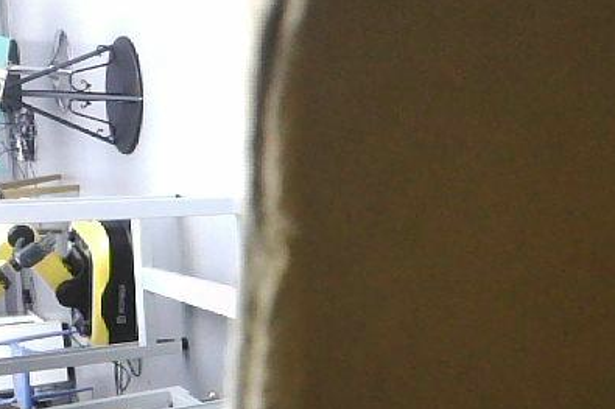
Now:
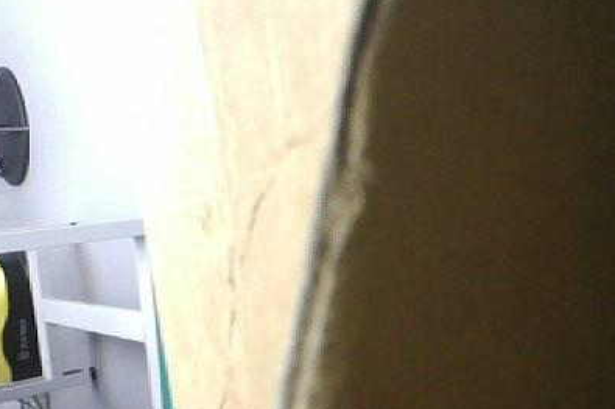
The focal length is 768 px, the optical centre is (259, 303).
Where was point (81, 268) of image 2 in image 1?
[182, 241]
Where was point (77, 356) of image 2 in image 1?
[171, 326]
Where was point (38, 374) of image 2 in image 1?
[133, 339]
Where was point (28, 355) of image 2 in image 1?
[125, 320]
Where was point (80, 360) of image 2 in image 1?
[173, 329]
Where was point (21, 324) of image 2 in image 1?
[120, 289]
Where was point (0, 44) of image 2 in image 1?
[120, 14]
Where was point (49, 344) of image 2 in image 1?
[145, 311]
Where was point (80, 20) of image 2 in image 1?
out of view
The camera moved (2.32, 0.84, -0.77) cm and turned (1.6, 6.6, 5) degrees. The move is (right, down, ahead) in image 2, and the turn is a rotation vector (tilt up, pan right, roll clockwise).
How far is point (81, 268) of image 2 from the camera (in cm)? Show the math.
Match in image 1: (182, 241)
Lens distortion: small
With the camera's turn undone = (182, 241) rotated by (-1.6, -6.6, -5) degrees = (87, 273)
Parallax in x = 87 − 81 = 6 px, too small to triangulate
Depth ≈ 320.1 cm
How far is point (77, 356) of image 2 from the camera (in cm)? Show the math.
Match in image 1: (171, 326)
Lens distortion: small
With the camera's turn undone = (171, 326) rotated by (-1.6, -6.6, -5) degrees = (83, 360)
Parallax in x = 83 − 77 = 6 px, too small to triangulate
Depth ≈ 348.5 cm
